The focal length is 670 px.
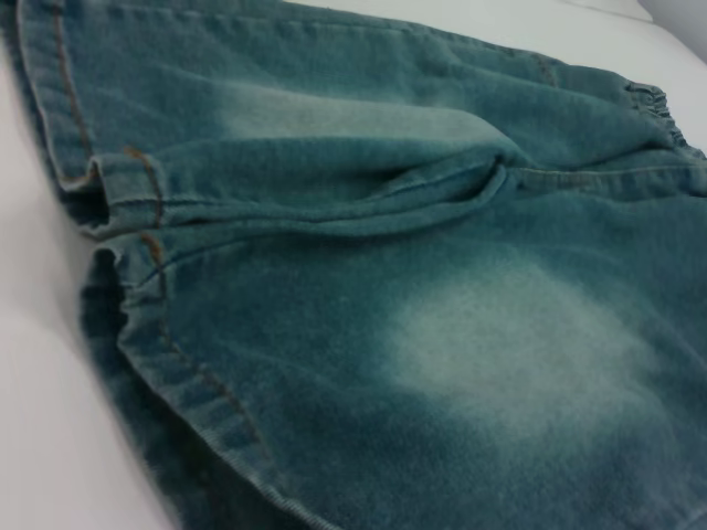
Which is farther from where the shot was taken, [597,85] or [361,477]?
[597,85]

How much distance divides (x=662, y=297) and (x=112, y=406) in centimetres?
30.5

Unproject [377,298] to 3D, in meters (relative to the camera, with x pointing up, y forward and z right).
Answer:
(-0.013, 0.278, 0.013)

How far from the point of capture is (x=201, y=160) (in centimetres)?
23.0

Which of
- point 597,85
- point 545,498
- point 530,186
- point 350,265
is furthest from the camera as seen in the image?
point 597,85

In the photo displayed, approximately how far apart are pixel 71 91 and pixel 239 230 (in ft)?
0.345

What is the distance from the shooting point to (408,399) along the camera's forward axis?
0.249 metres

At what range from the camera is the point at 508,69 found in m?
0.489

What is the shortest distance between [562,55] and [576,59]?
2.0 centimetres

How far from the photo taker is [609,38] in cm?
71.6

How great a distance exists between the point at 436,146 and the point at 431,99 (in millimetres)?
82

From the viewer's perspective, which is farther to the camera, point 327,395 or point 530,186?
point 530,186

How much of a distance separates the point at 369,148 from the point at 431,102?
0.393ft

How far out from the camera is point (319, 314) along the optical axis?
0.257 metres

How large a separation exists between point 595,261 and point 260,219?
21.7 cm

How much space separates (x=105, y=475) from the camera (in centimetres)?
18.8

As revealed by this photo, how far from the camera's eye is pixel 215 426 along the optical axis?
0.207 meters

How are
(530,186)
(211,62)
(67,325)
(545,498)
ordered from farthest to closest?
(530,186), (211,62), (545,498), (67,325)

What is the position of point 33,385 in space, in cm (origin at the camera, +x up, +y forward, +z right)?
(-3.4, 19.5, -9.0)

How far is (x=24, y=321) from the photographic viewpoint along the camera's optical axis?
0.679 feet

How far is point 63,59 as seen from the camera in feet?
0.951

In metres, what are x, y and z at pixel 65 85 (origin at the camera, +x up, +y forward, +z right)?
(0.075, 0.280, -0.116)

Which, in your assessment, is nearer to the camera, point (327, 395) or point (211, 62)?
point (327, 395)
